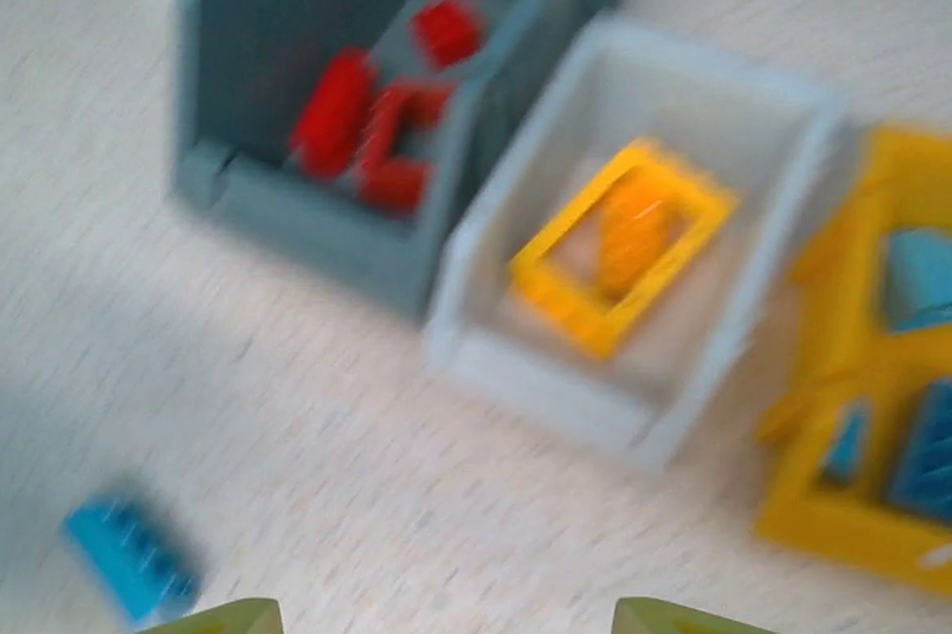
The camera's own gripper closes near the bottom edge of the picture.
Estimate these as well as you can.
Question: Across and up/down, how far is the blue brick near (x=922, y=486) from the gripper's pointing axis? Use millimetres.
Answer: Move 201 millimetres right and 78 millimetres down.

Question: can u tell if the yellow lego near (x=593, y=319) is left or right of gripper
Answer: Right.

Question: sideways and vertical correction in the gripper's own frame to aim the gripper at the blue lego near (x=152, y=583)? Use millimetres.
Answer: Shift 126 millimetres left and 123 millimetres down.

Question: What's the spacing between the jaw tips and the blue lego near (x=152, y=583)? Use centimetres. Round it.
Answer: 23 centimetres away.

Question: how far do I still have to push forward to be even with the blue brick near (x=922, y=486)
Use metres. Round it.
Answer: Around 0.15 metres to go.

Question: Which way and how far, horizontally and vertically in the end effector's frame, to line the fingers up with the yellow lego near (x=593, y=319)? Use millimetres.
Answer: Shift 71 millimetres right and 27 millimetres down.

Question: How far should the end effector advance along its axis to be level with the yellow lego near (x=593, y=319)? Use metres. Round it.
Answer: Looks like 0.21 metres.

